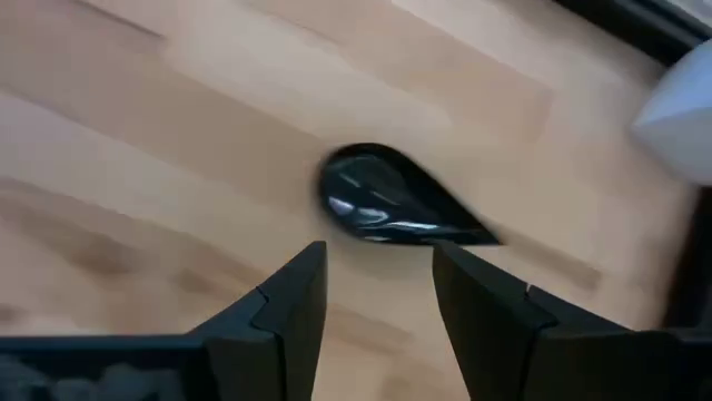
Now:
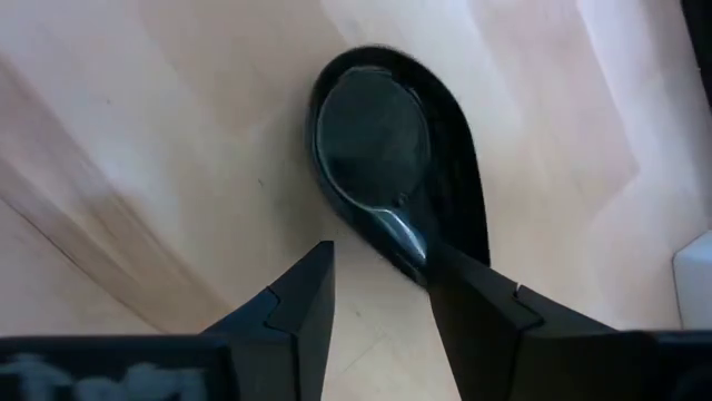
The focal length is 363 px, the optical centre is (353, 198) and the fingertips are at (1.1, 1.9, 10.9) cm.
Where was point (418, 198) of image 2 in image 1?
[410, 203]
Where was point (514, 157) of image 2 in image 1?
[455, 141]
